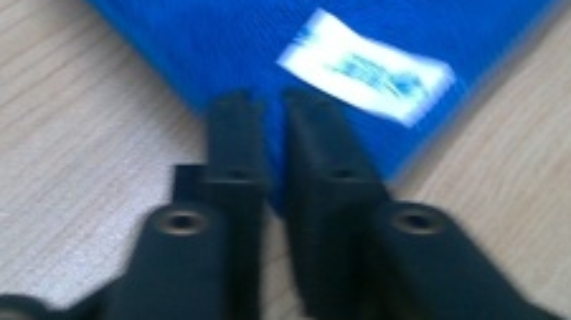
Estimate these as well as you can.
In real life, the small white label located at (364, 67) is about 3.7 cm long.
